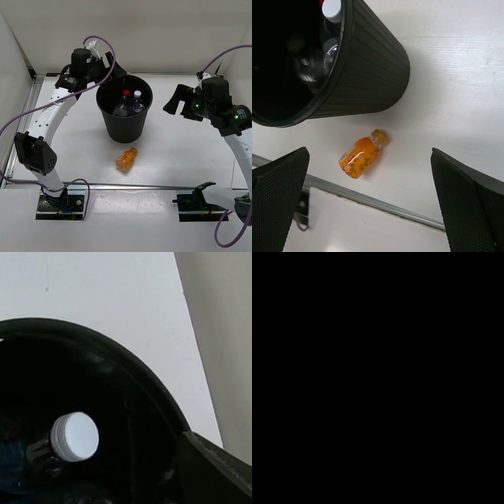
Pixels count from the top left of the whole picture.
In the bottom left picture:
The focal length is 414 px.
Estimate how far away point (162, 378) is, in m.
0.702
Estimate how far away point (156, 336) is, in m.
0.710
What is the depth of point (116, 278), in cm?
66.3
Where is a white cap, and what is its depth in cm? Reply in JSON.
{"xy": [74, 436], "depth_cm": 26.5}
